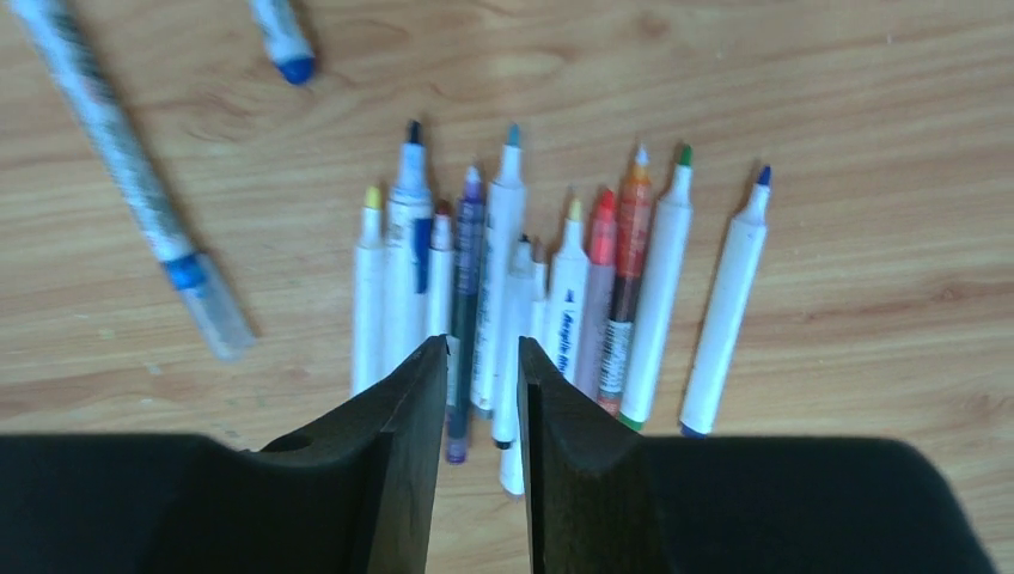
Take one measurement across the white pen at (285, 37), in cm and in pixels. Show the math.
Actual size ≈ 1.2 cm
Edges: (264, 48), (301, 30)
Apparent size = √((301 - 264)² + (48 - 30)²) = 41 px
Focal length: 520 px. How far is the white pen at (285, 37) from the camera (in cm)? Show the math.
Distance from the camera = focal length × actual size / apparent size = 520 × 1.2 / 41 = 15.2 cm
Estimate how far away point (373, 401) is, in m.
0.096
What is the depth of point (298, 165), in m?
0.179
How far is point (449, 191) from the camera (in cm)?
18.4
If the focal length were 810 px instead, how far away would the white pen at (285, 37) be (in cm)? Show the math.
Distance from the camera = focal length × actual size / apparent size = 810 × 1.2 / 41 = 23.7 cm
